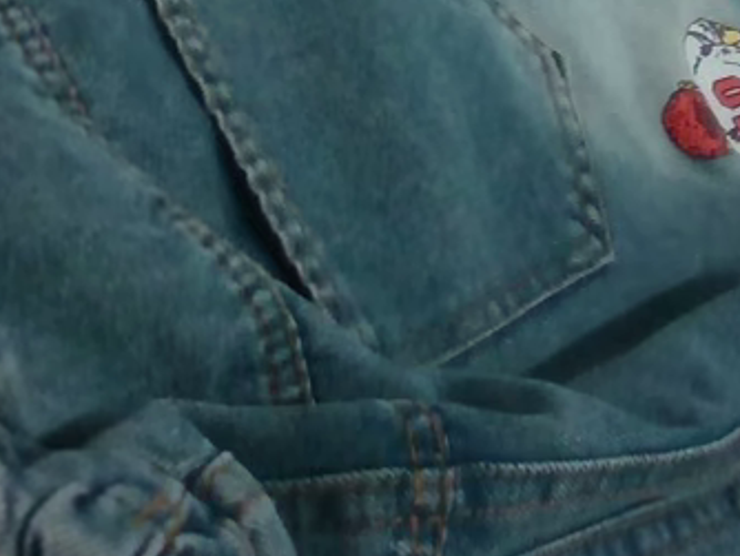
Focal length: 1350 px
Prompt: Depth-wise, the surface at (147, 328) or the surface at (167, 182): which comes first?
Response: The surface at (147, 328).

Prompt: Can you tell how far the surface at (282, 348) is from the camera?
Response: 0.24 meters.

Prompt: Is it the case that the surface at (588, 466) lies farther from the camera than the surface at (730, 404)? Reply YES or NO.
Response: NO.

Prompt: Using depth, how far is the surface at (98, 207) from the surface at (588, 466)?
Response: 0.10 meters.

